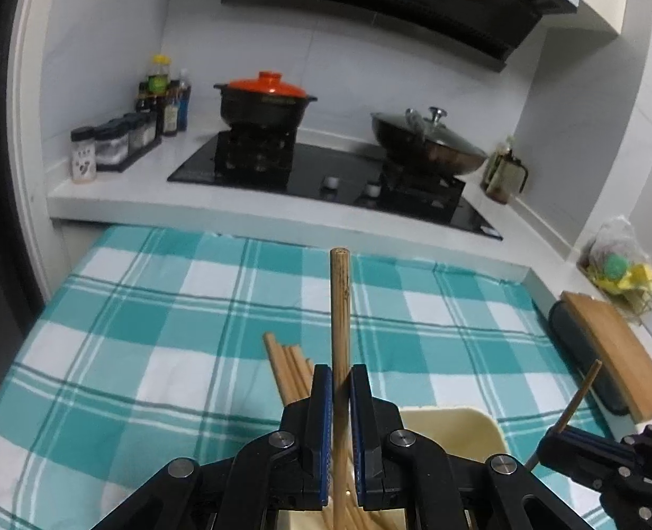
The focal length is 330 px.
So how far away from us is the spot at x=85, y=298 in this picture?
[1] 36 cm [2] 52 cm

[1] 36 cm

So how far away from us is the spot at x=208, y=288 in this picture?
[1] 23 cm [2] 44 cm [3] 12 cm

[2] 44 cm

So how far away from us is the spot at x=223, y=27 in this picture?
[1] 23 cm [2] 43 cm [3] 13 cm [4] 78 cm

[4] 78 cm

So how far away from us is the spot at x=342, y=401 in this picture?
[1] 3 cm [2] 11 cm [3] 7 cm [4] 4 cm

[2] 11 cm

